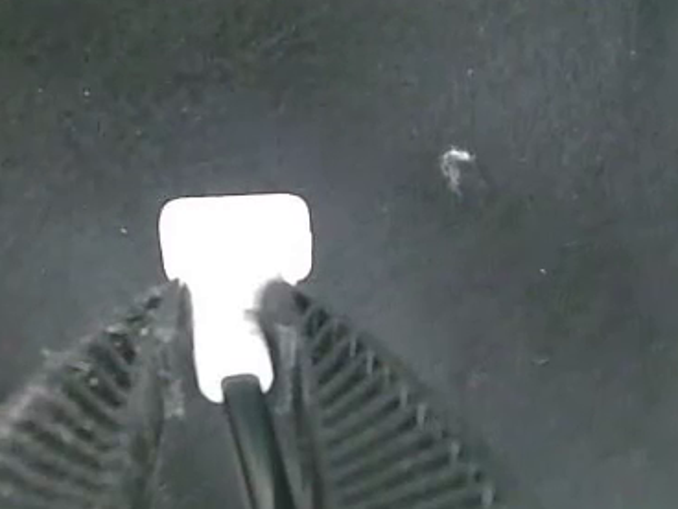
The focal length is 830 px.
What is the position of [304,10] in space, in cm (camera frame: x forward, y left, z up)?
(23.1, 0.9, 6.9)

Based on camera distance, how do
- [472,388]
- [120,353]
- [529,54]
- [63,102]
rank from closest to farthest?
[120,353]
[63,102]
[529,54]
[472,388]

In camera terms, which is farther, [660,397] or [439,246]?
[660,397]

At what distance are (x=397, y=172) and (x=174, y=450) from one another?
11.1 centimetres

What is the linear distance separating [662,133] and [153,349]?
0.21 metres

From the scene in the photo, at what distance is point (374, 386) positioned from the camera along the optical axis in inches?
4.16

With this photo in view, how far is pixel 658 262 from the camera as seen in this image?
284mm

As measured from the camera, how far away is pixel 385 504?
0.294ft

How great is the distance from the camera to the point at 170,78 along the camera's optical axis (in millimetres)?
229

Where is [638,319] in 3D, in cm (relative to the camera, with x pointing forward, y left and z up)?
(28.9, -9.9, -2.1)

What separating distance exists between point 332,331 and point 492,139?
0.15m

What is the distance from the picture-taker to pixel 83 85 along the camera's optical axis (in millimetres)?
224

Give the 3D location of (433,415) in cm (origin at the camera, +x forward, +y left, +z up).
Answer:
(10.0, -1.1, -1.9)

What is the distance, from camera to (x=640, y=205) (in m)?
0.28

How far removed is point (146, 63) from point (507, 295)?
13.5 cm

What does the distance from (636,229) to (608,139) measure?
1.28 inches

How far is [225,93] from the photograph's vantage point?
0.766 ft

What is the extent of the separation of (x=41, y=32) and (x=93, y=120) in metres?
0.03

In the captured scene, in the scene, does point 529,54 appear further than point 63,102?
Yes

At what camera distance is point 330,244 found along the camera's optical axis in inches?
10.07

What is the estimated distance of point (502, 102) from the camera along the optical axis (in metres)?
0.25

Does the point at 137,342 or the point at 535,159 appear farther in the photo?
the point at 535,159

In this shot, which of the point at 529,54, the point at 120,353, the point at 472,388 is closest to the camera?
the point at 120,353
